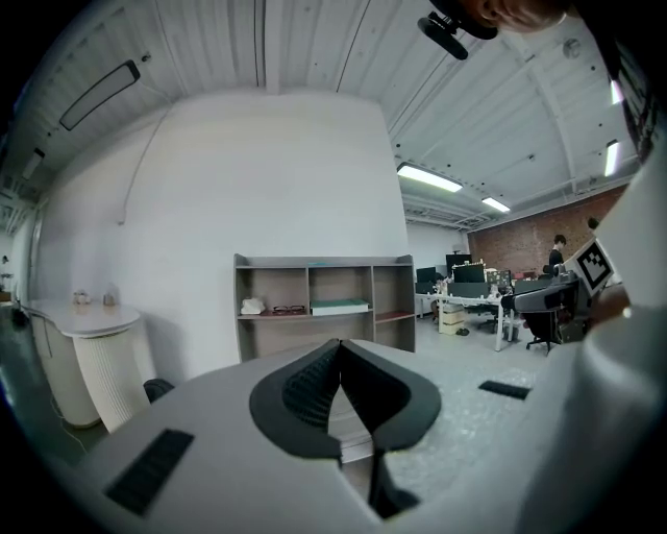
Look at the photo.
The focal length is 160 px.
How far off is point (254, 129) from whoever took this picture? (Unit: centimetres)
78.1 cm
In this picture, how far from the camera is point (438, 240)? (Unit: centimetres)
404.2 cm
So how far away from us is the book at (341, 308) in this picture? (Unit: centimetres)
63.4 cm
